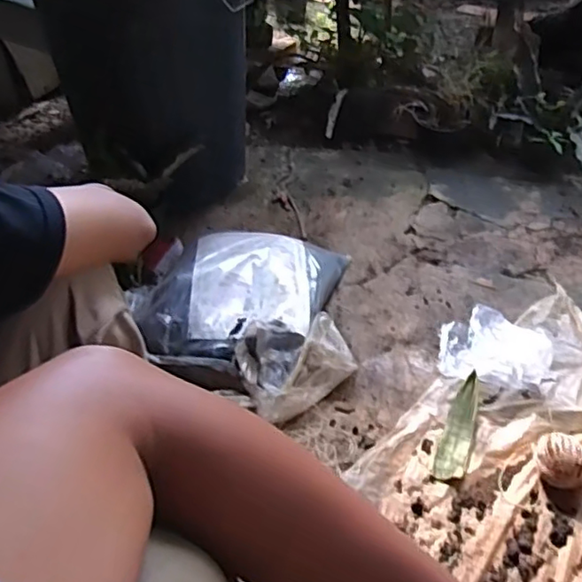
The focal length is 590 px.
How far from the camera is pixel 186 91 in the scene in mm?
1141

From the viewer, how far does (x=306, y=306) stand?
1027 millimetres

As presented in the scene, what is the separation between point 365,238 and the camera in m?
1.27

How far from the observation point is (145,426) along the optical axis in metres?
0.29

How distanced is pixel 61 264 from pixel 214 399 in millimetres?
214

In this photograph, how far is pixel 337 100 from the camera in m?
1.49

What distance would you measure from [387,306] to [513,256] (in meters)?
0.30

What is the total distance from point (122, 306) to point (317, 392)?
0.49 metres

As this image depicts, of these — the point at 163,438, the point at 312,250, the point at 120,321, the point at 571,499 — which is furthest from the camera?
the point at 312,250

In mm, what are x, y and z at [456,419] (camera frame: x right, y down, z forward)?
(241, 178, 904)

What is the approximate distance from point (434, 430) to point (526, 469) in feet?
0.42

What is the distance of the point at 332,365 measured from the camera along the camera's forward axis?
986mm

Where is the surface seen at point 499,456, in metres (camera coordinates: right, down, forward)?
(0.286, 0.218, 0.864)

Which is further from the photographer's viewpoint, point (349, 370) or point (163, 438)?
point (349, 370)

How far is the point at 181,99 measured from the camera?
114.7cm

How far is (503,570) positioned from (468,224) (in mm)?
716

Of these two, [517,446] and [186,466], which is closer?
[186,466]

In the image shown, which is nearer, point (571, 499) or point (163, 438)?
point (163, 438)

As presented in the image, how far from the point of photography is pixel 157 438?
11.42 inches

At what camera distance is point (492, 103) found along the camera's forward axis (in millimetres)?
1407

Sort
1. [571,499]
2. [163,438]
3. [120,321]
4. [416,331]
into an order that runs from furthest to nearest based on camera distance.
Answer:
[416,331]
[571,499]
[120,321]
[163,438]

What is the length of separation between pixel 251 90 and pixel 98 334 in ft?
4.59

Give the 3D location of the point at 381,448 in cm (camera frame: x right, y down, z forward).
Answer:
(12.6, 21.0, 87.6)
